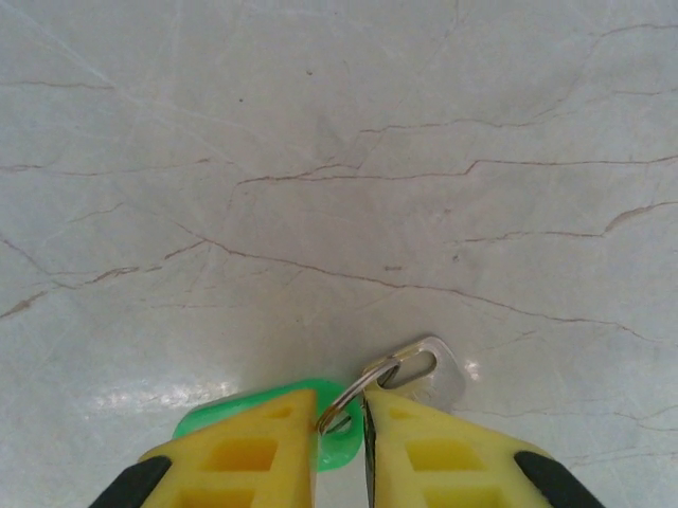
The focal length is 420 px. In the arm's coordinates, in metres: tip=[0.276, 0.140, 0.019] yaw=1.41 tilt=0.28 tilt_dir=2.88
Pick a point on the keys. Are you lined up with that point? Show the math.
Keys: at (434, 370)
Going straight down, the gripper lands at: (340, 400)
Error right in the image ≈ 0.024 m
Error up in the image ≈ 0.005 m
Image right, in the arm's axes = (cos(yaw), sin(yaw)) = (cos(1.41), sin(1.41)) = (0.160, 0.987)
Image up, in the arm's axes = (-sin(yaw), cos(yaw)) = (-0.987, 0.160)
Move = error right · image right + error up · image up = 0.024 · (0.160, 0.987) + 0.005 · (-0.987, 0.160) = (-0.001, 0.024) m
Goal = tip + move = (0.276, 0.140) + (-0.001, 0.024) = (0.275, 0.164) m
Length of the move = √((-0.001)² + 0.024²) = 0.024 m
Lined up (within 0.02 m)? 0.024 ≥ 0.02, so no
